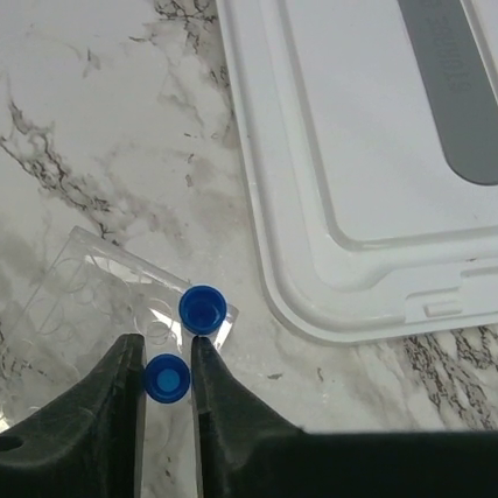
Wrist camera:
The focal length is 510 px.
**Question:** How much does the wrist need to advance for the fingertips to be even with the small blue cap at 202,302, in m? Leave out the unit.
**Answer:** 0.006

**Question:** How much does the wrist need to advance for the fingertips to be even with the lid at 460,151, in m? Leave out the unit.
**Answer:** 0.116

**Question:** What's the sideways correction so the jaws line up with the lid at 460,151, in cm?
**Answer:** 13.3 to the right

